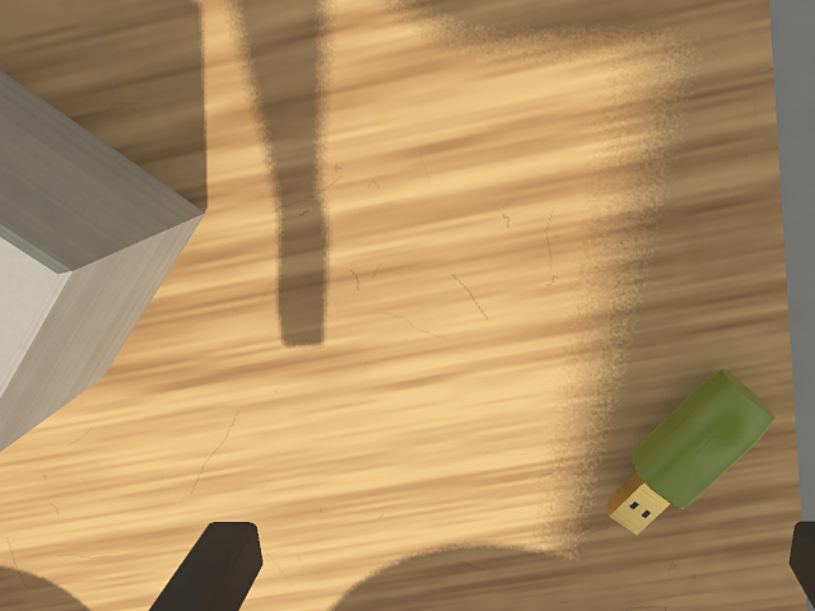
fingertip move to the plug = Right by 3.4 cm; up by 0.7 cm; forward by 2.0 cm.
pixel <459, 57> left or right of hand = Left.
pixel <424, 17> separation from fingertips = 9.7 cm.
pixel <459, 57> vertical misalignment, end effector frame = Up by 8.2 cm.
